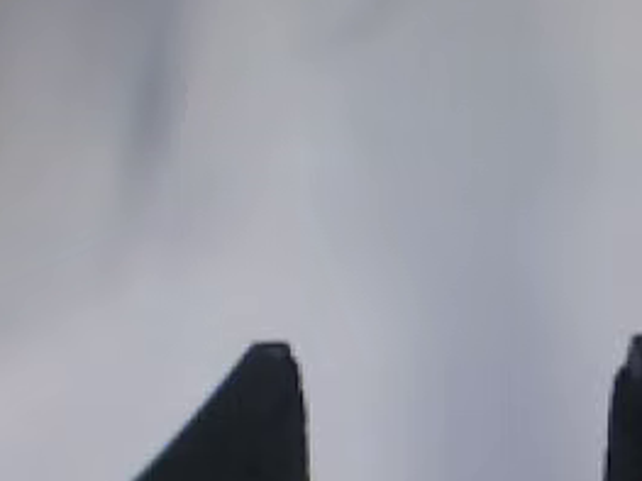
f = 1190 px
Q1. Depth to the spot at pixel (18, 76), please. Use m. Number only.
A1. 0.409

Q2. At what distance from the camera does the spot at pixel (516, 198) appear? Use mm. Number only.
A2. 376

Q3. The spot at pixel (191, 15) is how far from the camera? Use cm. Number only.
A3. 39.5

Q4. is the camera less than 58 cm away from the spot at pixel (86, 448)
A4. yes

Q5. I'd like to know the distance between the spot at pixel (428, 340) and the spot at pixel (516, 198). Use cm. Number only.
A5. 5.3

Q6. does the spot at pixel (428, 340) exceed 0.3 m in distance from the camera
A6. yes

